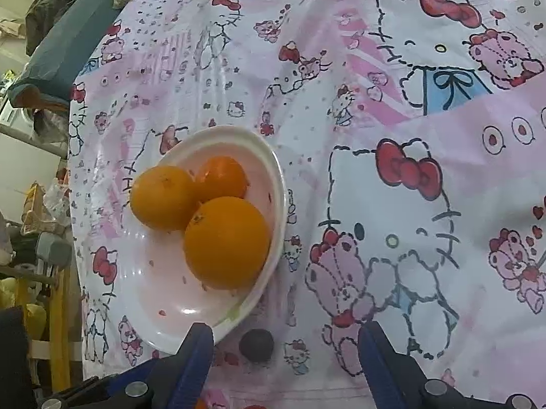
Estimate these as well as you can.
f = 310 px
In camera coordinates, the small orange fruit at 225,241 has a depth of 0.187 meters.
In camera coordinates, the cartoon-cat-print cloth at 473,101 has a depth of 0.154 meters.
In camera coordinates, the dark round fruit at 256,345 has a depth of 0.208 meters.
The true width of the small orange fruit at 225,241 is 0.056 meters.
The distance of the dark round fruit at 256,345 from the cartoon-cat-print cloth at 473,101 is about 0.221 meters.
